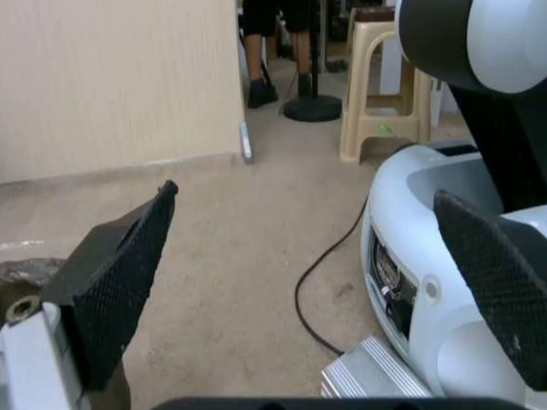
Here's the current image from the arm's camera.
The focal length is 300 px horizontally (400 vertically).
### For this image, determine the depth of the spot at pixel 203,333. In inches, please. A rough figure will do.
Close to 25 in.

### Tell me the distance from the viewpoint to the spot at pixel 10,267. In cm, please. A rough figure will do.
The depth is 38 cm.

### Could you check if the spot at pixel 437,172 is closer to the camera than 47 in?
yes

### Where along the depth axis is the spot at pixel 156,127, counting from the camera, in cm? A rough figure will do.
Approximately 133 cm.

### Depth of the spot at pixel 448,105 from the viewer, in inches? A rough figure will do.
64 in.

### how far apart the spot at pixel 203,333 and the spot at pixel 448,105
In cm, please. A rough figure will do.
I get 160 cm.

